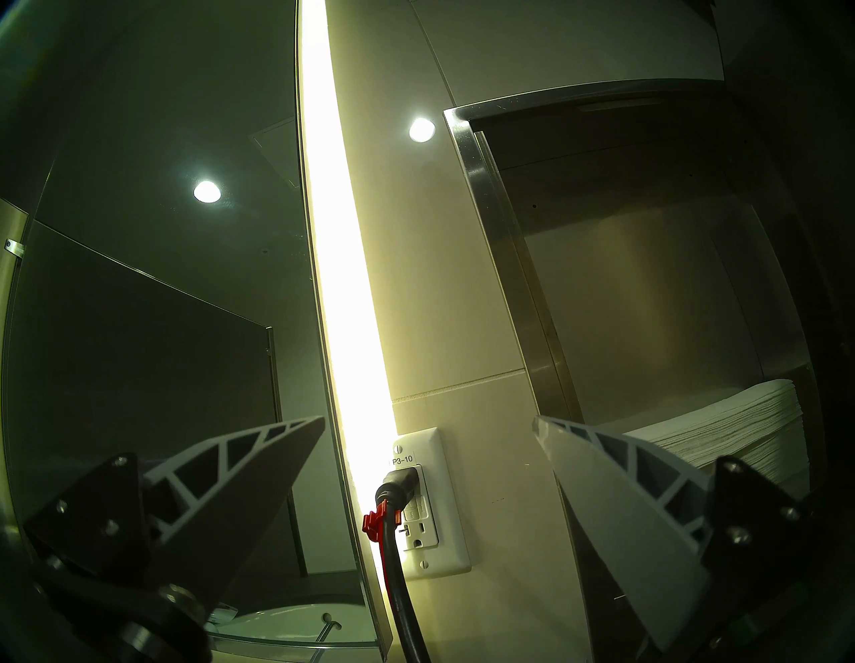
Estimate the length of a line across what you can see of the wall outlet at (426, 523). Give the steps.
Physical size ≈ 12.1 cm
Edge pixels: (405, 434), (439, 576)
Size in the image = √((439 - 405)² + (576 - 434)²) = 146 px
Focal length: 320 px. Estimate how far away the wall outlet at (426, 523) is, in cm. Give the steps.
Depth = focal length × physical size / size in the image = 320 × 12.1 / 146 = 26.5 cm
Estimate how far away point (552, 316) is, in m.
0.287
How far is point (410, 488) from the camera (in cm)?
24.8
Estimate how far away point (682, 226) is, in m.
0.293
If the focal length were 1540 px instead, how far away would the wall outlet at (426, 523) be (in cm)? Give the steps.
Depth = focal length × physical size / size in the image = 1540 × 12.1 / 146 = 127.6 cm
